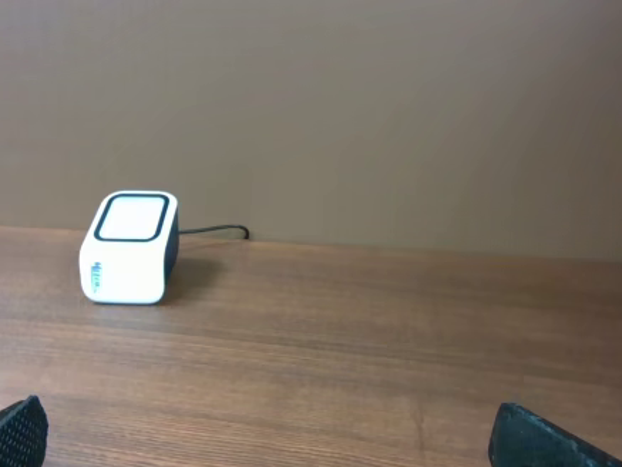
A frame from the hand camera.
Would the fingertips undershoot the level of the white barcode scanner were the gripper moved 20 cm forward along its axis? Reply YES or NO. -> YES.
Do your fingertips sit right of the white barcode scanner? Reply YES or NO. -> YES.
